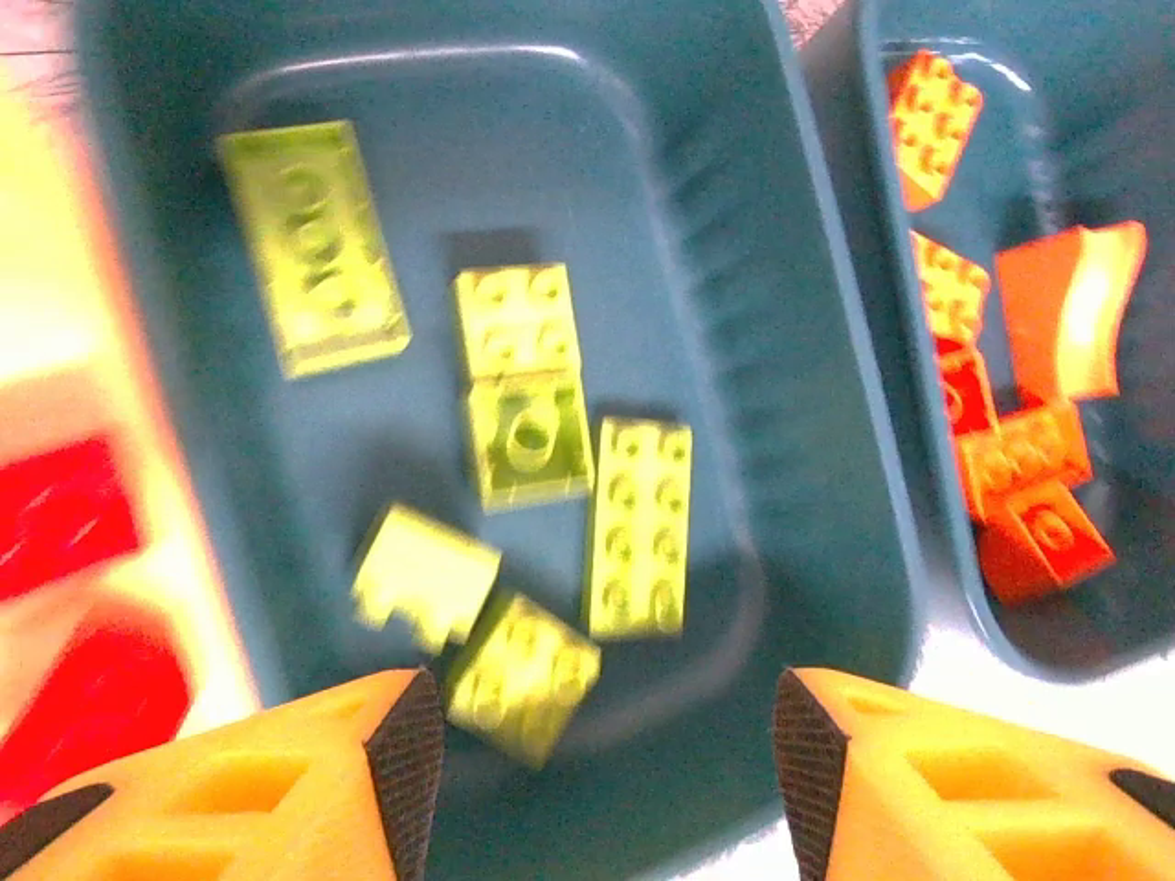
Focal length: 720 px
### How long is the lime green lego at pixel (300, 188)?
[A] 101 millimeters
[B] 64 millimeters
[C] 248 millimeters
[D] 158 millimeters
[B] 64 millimeters

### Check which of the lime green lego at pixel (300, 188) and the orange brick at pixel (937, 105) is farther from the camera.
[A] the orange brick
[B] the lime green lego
[A] the orange brick

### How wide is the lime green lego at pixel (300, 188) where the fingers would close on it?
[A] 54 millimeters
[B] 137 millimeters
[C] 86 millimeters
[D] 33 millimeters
[D] 33 millimeters

